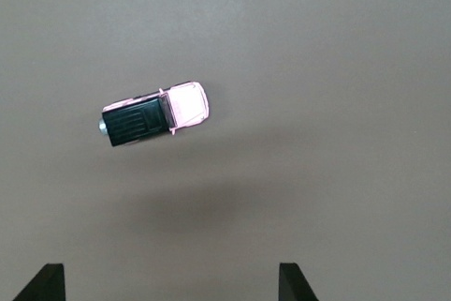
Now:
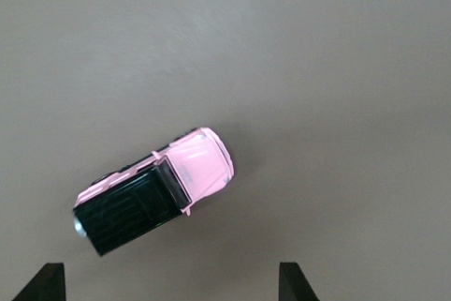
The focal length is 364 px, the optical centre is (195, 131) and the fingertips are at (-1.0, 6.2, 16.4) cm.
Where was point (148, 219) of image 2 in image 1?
[147, 129]
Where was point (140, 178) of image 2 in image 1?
[148, 103]
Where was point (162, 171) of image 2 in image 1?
[163, 102]
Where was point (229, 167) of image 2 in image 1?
[206, 111]
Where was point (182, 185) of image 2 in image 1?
[174, 114]
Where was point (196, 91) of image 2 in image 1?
[195, 56]
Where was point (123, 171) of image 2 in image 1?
[136, 98]
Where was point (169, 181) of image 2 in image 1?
[166, 109]
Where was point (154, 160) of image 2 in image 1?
[159, 94]
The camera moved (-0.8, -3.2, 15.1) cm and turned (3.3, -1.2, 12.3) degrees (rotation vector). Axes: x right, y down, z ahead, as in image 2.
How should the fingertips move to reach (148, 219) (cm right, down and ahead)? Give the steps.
Match in image 1: (147, 129)
Lens distortion: small
Without the rotation = (147, 129) rotated by (-3.3, 1.2, -12.3) degrees = (158, 159)
Parallax in y = 159 - 219 = -60 px
Pixels from centre = 159 - 131 = 28 px
Depth = (focal length * move down - pixels from centre * move ahead) / parallax = (364 * (-3.2) - 28 * 15.1) / (-60) = (-1164.8 - 422.8) / (-60) = -1587.6 / (-60) = 26.5 cm
Right of the camera = (x - centre x) * depth / focal length = (148 - 195) * 26.5 / 364 = -3.4 cm
Down from the camera = (y - centre y) * depth / focal length = (219 - 131) * 26.5 / 364 = 6.4 cm
Offset = (right, down, depth) - fingertips = (-3.4, 6.4, 26.5) - (-1.0, 6.2, 16.4) = (-2.4, 0.2, 10.1) cm
Between the fingers? no
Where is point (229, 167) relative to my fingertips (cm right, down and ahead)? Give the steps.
Match in image 1: (206, 111)
Lens distortion: small
Without the rotation = (206, 111) rotated by (-3.3, 1.2, -12.3) degrees = (211, 129)
Parallax in y = 129 - 167 = -38 px
Pixels from centre = 129 - 131 = -2 px
Depth = (focal length * move down - pixels from centre * move ahead) / parallax = (364 * (-3.2) - (-2) * 15.1) / (-38) = (-1164.8 - (-30.2)) / (-38) = -1134.6 / (-38) = 29.9 cm
Right of the camera = (x - centre x) * depth / focal length = (229 - 195) * 29.9 / 364 = 2.8 cm
Down from the camera = (y - centre y) * depth / focal length = (167 - 131) * 29.9 / 364 = 3.0 cm
Offset = (right, down, depth) - fingertips = (2.8, 3.0, 29.9) - (-1.0, 6.2, 16.4) = (3.8, -3.2, 13.5) cm
Between the fingers? no
